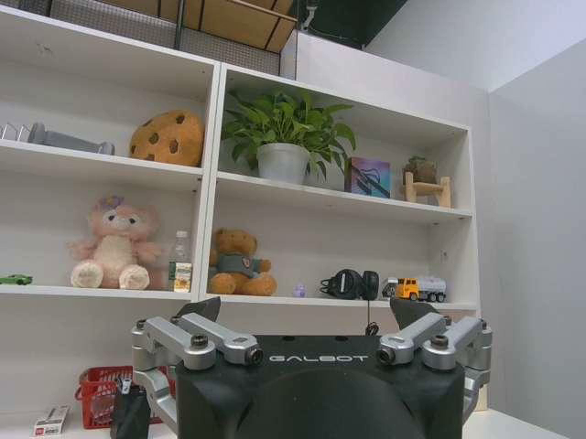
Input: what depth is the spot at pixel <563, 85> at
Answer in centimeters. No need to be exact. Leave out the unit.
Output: 152
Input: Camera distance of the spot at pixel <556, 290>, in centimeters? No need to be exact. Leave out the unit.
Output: 143
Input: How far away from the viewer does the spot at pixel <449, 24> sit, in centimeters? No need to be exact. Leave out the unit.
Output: 229
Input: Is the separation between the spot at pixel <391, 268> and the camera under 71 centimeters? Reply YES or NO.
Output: NO.
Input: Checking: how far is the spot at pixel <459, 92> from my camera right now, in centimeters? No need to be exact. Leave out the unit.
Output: 179
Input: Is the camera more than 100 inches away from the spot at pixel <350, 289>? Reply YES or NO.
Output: NO.
